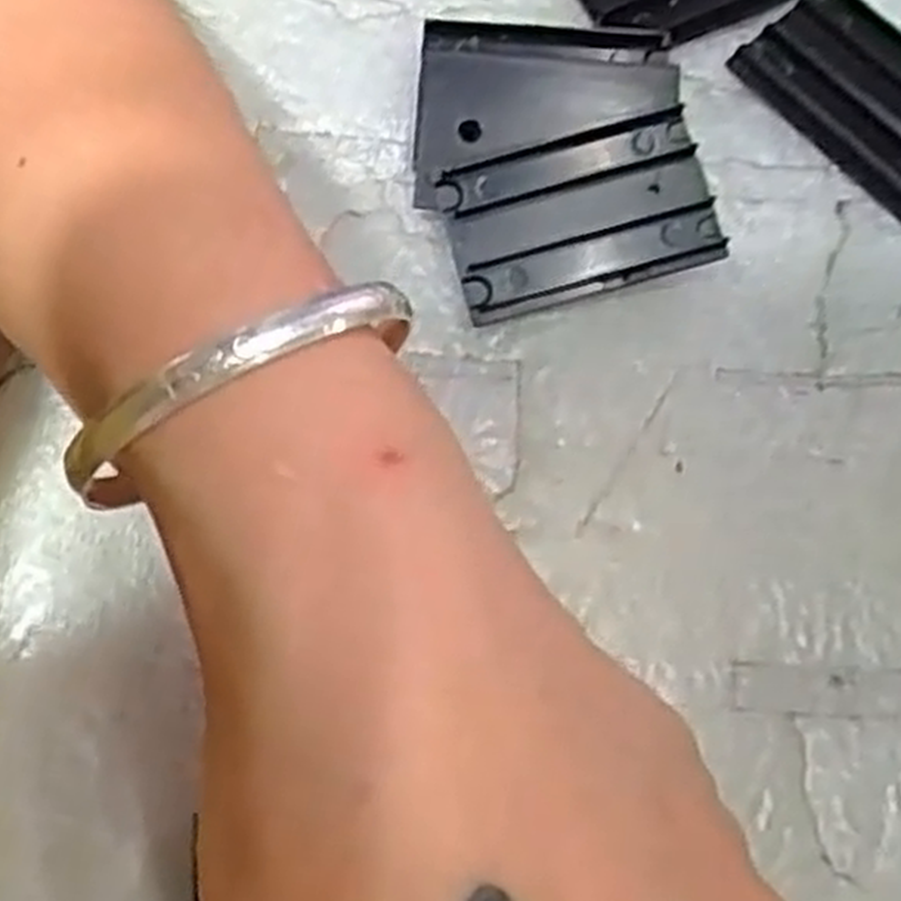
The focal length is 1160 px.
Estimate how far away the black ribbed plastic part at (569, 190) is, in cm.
25.2
